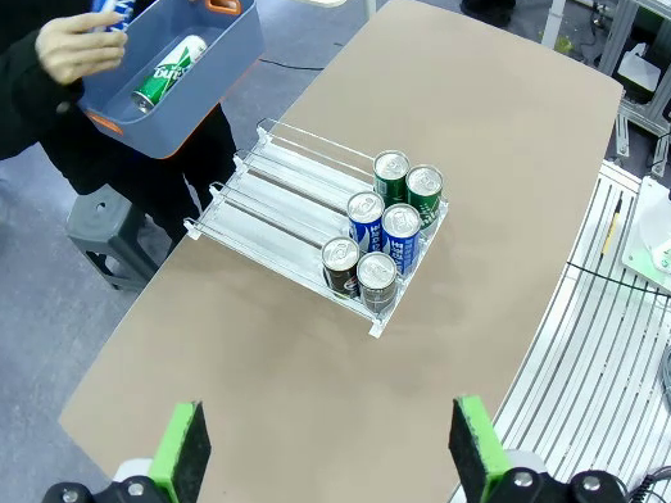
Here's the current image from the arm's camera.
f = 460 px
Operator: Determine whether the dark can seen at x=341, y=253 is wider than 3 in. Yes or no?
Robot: No
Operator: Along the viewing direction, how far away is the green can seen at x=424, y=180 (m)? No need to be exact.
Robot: Looks like 0.62 m.
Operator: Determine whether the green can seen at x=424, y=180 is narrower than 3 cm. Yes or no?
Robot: No
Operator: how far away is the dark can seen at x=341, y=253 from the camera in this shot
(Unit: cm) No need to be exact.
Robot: Estimated at 61 cm.
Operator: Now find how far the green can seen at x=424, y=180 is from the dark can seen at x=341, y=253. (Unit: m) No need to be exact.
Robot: Somewhere around 0.15 m.
